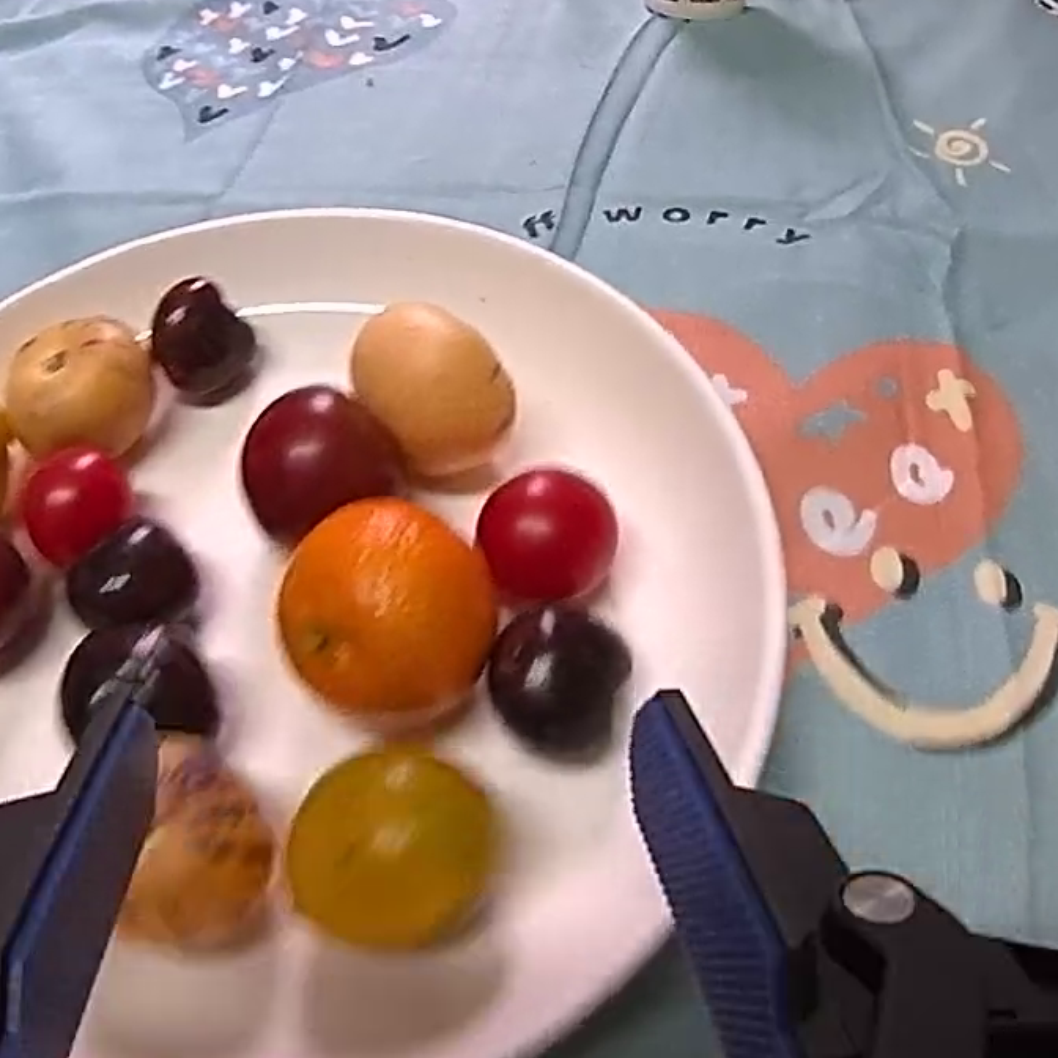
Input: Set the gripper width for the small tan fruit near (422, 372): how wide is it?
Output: about 0.031 m
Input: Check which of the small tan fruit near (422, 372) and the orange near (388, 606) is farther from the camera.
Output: the small tan fruit
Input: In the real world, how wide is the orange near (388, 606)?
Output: about 0.043 m
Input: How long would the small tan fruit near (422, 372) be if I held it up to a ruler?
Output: about 0.044 m
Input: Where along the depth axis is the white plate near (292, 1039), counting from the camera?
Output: about 0.162 m
